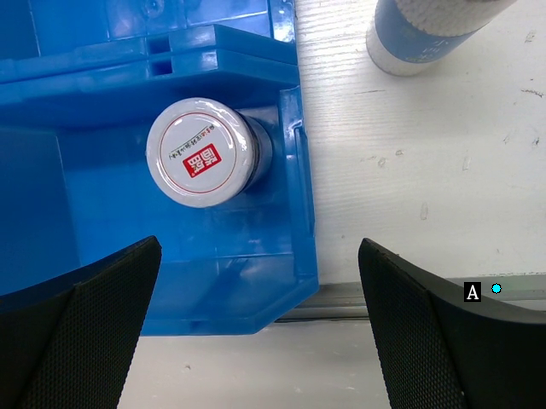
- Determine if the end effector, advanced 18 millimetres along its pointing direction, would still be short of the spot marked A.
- Yep.
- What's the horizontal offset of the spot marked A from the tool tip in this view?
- Right: 189 millimetres.
